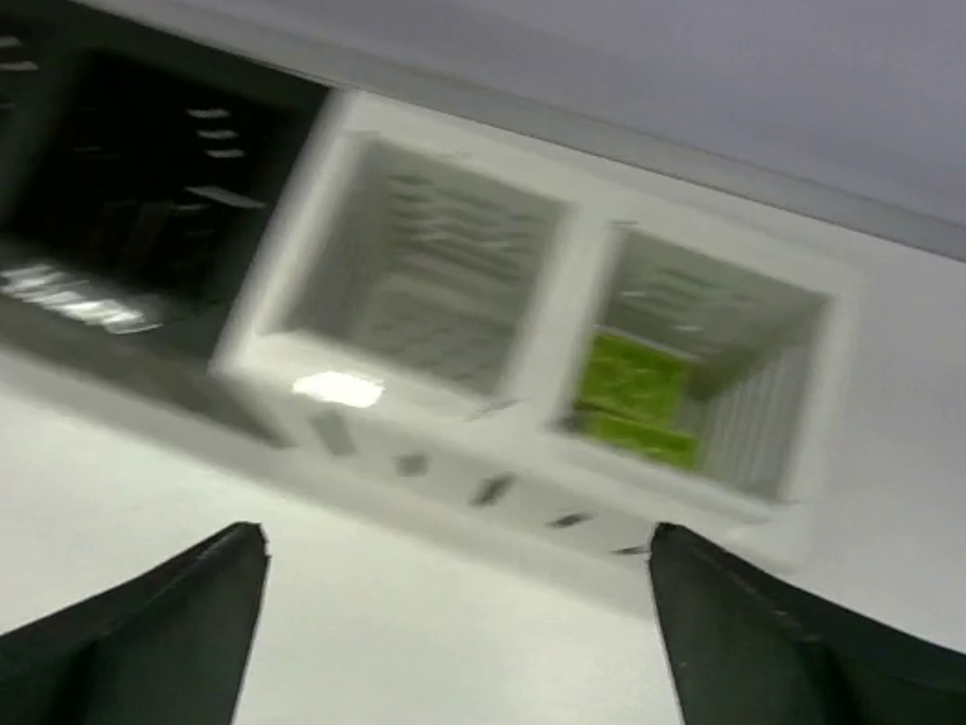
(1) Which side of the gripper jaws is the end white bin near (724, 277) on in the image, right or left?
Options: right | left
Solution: right
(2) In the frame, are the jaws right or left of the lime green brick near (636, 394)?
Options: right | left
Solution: left
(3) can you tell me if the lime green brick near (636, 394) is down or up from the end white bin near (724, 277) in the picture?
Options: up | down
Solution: down
